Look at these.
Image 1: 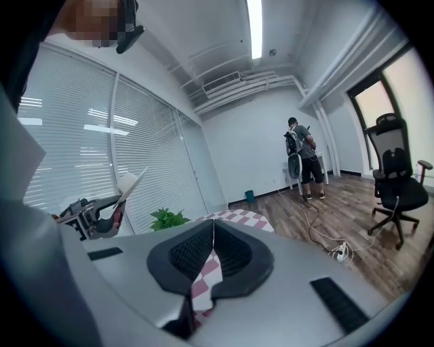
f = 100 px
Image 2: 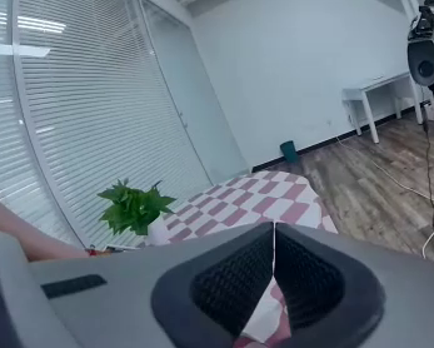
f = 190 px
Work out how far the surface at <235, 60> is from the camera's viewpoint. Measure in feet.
8 feet

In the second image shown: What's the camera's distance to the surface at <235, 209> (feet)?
2 feet

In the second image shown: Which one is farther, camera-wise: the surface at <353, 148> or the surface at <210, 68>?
the surface at <210, 68>

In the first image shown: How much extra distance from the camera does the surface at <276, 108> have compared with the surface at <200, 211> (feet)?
3 feet

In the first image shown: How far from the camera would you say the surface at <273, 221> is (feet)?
5 feet

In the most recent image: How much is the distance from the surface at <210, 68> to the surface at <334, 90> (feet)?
6 feet

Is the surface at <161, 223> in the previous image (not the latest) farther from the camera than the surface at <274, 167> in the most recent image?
no

